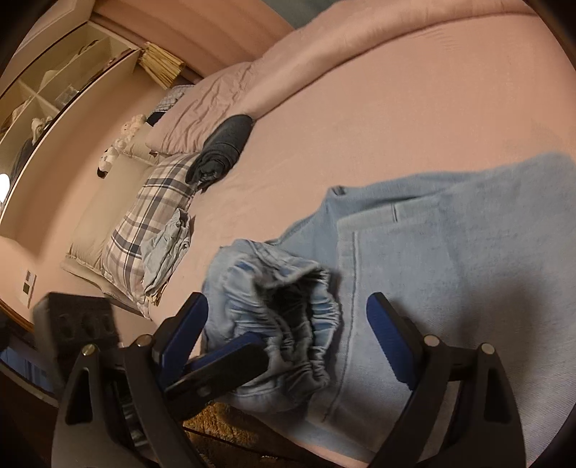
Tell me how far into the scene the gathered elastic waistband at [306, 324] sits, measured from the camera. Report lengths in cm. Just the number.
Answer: 13.8
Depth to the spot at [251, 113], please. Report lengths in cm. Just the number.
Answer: 59.8
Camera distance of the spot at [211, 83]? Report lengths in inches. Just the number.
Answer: 36.1
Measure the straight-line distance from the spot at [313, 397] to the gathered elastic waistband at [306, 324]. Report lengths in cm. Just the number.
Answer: 5.2
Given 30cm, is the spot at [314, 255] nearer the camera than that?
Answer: yes
